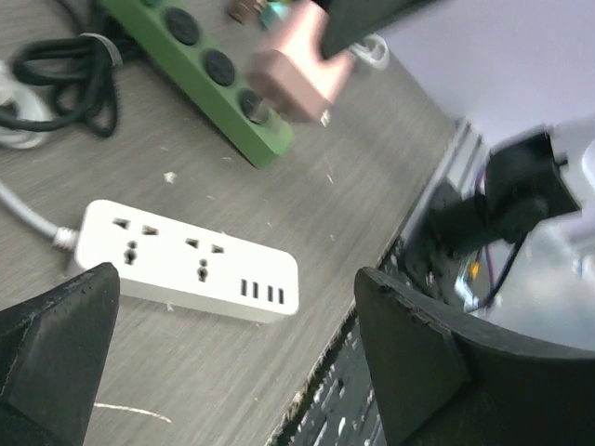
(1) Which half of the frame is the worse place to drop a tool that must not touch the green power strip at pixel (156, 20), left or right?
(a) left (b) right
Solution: a
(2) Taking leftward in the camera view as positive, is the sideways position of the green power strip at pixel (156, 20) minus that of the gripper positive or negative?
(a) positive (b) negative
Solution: a
